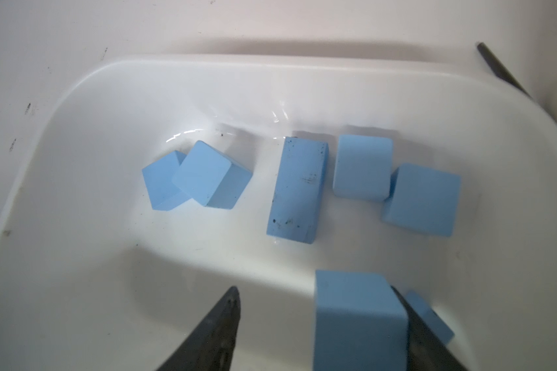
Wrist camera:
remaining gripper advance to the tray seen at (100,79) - 62 mm
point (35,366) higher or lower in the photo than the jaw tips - lower
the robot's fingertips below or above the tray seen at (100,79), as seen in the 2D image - below
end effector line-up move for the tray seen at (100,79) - 114 mm to the left; 76 mm up
